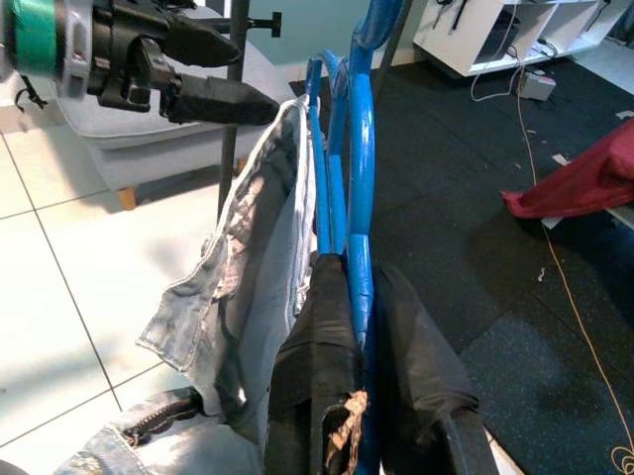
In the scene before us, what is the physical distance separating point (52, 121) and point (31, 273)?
54.9 centimetres

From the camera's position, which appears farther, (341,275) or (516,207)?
(516,207)

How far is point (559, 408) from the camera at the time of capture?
97.2 centimetres

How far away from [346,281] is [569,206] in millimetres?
1343

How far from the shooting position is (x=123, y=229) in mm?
1053

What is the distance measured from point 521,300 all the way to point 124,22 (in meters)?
1.22

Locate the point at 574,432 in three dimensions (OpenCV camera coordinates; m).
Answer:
(0.602, 0.465, 0.939)

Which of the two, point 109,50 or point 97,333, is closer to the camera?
point 109,50

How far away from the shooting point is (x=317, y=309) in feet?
0.24

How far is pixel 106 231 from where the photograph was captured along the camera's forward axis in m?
1.04

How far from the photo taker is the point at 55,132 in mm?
1225

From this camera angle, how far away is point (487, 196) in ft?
4.78

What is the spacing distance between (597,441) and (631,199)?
24.57 inches

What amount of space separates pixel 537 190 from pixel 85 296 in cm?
137.3

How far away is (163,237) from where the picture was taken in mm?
1060

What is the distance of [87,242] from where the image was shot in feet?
3.30

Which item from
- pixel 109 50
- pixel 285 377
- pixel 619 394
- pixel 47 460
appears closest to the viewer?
pixel 285 377

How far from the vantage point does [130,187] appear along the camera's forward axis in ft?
3.46

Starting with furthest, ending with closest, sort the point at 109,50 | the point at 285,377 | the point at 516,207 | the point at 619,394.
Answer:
the point at 516,207, the point at 619,394, the point at 109,50, the point at 285,377

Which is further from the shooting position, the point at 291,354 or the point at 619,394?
the point at 619,394

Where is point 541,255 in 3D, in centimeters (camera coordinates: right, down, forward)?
(73.2, 7.0, 130.4)

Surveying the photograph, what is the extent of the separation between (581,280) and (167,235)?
1261 mm

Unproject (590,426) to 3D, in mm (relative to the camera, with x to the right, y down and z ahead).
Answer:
(654, 458, 959)
